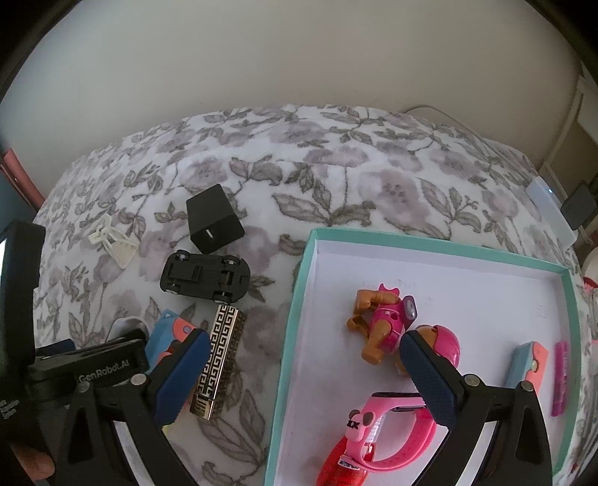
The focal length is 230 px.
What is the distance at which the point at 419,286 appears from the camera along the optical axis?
162 mm

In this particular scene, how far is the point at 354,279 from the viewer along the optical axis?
169 millimetres

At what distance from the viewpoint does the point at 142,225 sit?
8.61 inches

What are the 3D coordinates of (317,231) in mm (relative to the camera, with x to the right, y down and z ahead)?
(10, -22, 160)

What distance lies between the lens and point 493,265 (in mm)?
153

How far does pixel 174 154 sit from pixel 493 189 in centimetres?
46.1

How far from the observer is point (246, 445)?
0.391ft

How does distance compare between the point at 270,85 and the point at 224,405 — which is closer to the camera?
the point at 224,405

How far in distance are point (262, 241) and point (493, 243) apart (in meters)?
0.235

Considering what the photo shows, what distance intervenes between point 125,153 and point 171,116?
129 millimetres

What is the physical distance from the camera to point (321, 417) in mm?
126

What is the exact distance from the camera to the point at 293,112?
30.6cm

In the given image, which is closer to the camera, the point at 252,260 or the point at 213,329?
the point at 213,329

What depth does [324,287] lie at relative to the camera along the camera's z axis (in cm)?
16.9

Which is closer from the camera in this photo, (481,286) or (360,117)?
(481,286)

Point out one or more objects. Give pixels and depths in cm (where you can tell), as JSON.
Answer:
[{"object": "teal tray", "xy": [430, 245], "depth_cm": 15.3}, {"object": "pink pup toy", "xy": [389, 325], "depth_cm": 12.4}, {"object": "pink stick", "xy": [560, 378]}, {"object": "pink watch", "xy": [385, 437], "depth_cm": 11.4}, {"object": "gold patterned lighter", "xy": [219, 363], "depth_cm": 13.1}]

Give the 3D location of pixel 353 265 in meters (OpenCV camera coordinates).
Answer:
(0.039, 0.002, 0.175)

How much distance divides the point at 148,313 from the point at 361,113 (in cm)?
38.4
